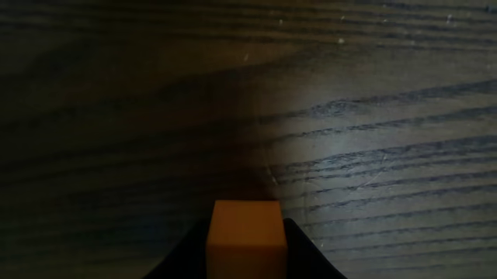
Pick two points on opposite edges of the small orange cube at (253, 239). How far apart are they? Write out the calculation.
True size ≈ 2.5 cm
Endpoints: (207, 239), (286, 239)
Apparent size = 286 − 207 = 79 px
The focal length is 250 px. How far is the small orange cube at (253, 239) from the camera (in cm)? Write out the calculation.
Depth = focal length × true size / apparent size = 250 × 2.5 / 79 = 7.9 cm
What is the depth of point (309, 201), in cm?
10.3
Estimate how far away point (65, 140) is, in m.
0.093
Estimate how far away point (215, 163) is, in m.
0.097
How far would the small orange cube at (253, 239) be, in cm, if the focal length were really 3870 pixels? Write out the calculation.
Depth = focal length × true size / apparent size = 3870 × 2.5 / 79 = 122.5 cm
